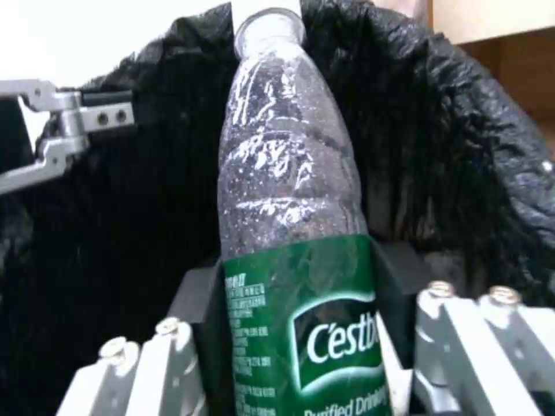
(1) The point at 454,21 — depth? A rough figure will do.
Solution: 628 mm, roughly.
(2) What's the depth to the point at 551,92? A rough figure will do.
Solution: 748 mm from the camera.
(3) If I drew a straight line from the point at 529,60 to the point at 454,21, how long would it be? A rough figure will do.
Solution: About 327 mm apart.
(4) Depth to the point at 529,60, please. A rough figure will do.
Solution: The depth is 769 mm.
